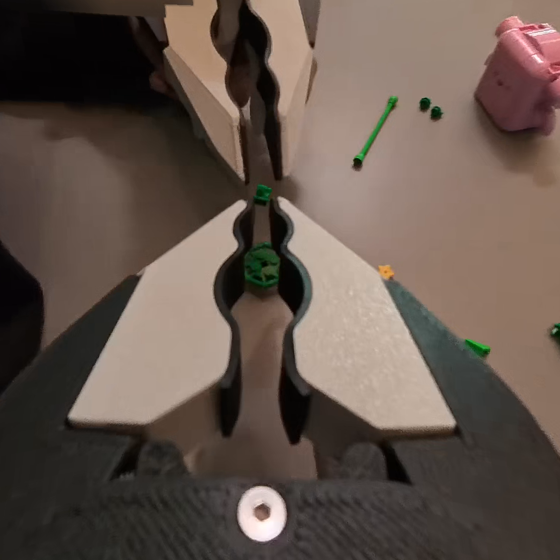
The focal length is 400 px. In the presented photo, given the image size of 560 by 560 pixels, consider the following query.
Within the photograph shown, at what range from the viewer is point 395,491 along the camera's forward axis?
56mm

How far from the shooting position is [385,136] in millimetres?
274

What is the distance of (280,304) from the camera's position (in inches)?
8.88

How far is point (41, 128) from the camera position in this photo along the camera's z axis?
289 millimetres

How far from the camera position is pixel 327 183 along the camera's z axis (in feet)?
0.850

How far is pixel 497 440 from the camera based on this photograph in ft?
0.219

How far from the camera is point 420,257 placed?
23.5 centimetres

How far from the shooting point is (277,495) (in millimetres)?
56
